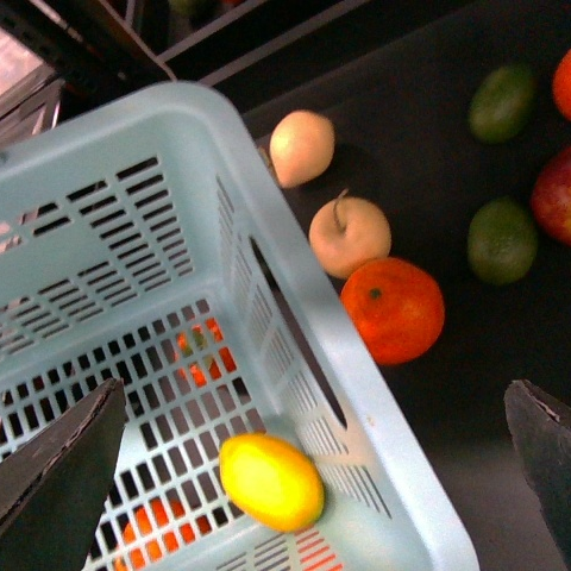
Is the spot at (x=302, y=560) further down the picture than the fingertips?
Yes.
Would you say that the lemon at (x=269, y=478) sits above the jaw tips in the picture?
No.
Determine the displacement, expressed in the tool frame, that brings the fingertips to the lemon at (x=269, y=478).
Left by 0.010 m, down by 0.205 m and forward by 0.141 m.
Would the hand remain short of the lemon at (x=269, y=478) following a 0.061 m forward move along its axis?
Yes.
